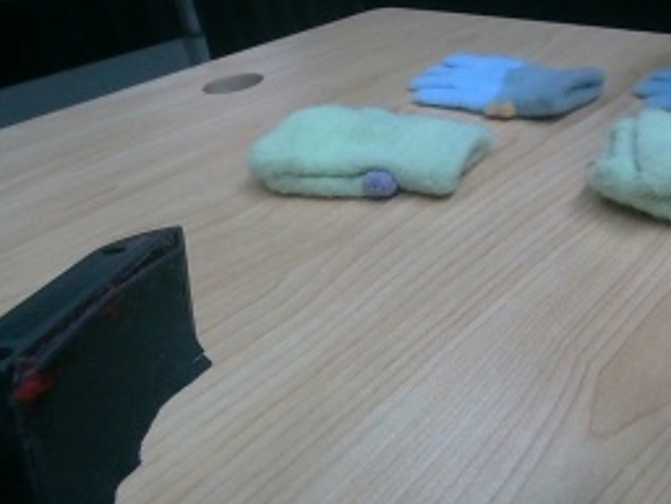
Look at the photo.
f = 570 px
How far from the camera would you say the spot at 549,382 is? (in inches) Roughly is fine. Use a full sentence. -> From the lens, the spot at 549,382 is about 6 inches away.
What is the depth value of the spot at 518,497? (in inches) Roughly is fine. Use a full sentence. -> The camera is separated from the spot at 518,497 by 5 inches.
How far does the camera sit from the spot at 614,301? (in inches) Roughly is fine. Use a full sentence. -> The distance between the lens and the spot at 614,301 is 7 inches.
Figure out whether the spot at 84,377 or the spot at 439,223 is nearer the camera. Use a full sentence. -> In the comparison between the spot at 439,223 and the spot at 84,377, the closer to the camera is the spot at 84,377.
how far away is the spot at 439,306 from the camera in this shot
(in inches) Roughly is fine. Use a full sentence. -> The range from the camera to the spot at 439,306 is 8 inches.
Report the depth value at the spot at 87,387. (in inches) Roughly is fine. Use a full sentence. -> The spot at 87,387 is at a depth of 3 inches.
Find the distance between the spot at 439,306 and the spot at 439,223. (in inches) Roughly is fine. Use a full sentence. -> The vector from the spot at 439,306 to the spot at 439,223 has a length of 2 inches.
